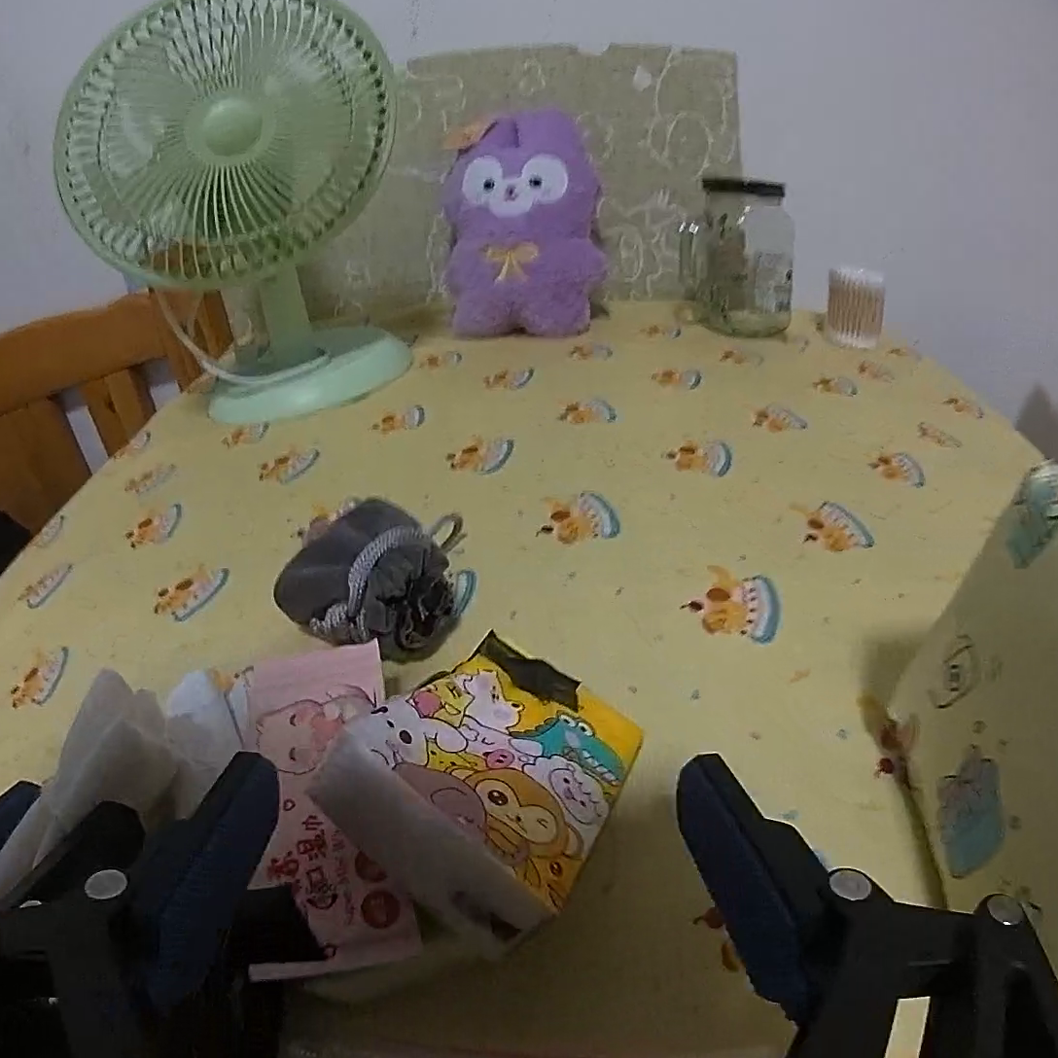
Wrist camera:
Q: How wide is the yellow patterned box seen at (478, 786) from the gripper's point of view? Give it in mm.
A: 49 mm
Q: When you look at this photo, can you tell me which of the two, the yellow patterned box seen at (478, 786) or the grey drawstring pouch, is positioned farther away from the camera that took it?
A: The grey drawstring pouch
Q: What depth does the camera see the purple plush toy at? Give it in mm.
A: 406 mm
